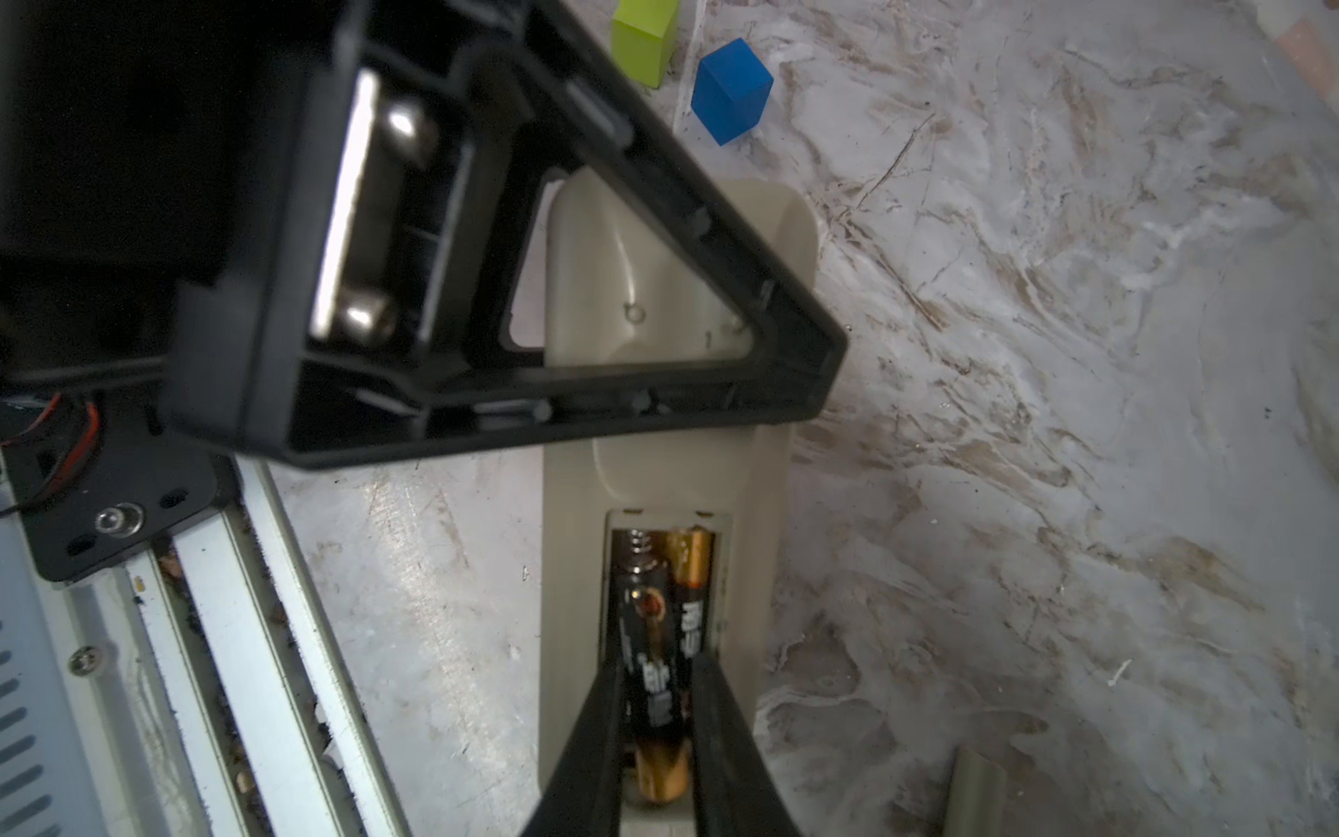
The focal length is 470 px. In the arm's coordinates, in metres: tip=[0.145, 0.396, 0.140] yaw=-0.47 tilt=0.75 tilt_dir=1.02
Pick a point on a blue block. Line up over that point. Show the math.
Blue block: at (732, 88)
Where the gripper would land: (653, 681)
Gap right in the picture ≈ 0.049 m
Gap up in the picture ≈ 0.246 m
Picture right, in the arm's axes = (cos(yaw), sin(yaw)) = (cos(-0.47), sin(-0.47)) = (0.892, -0.453)
Picture up, in the arm's axes = (-sin(yaw), cos(yaw)) = (0.453, 0.892)
Move = gap right × picture right + gap up × picture up = 0.049 × (0.892, -0.453) + 0.246 × (0.453, 0.892) = (0.155, 0.197) m
Target = tip + move = (0.145, 0.396) + (0.155, 0.197) = (0.300, 0.593) m
Distance to move = √(0.155² + 0.197²) = 0.251 m
Lined up before the move (within 0.02 m)? 0.251 ≥ 0.02, so no
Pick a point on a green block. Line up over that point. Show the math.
Green block: at (644, 36)
Where the gripper would land: (653, 681)
Gap right in the picture ≈ 0.002 m
Gap up in the picture ≈ 0.277 m
Picture right, in the arm's axes = (cos(yaw), sin(yaw)) = (cos(-0.47), sin(-0.47)) = (0.892, -0.453)
Picture up, in the arm's axes = (-sin(yaw), cos(yaw)) = (0.453, 0.892)
Move = gap right × picture right + gap up × picture up = 0.002 × (0.892, -0.453) + 0.277 × (0.453, 0.892) = (0.127, 0.246) m
Target = tip + move = (0.145, 0.396) + (0.127, 0.246) = (0.272, 0.642) m
Distance to move = √(0.127² + 0.246²) = 0.277 m
Lined up before the move (within 0.02 m)? 0.277 ≥ 0.02, so no
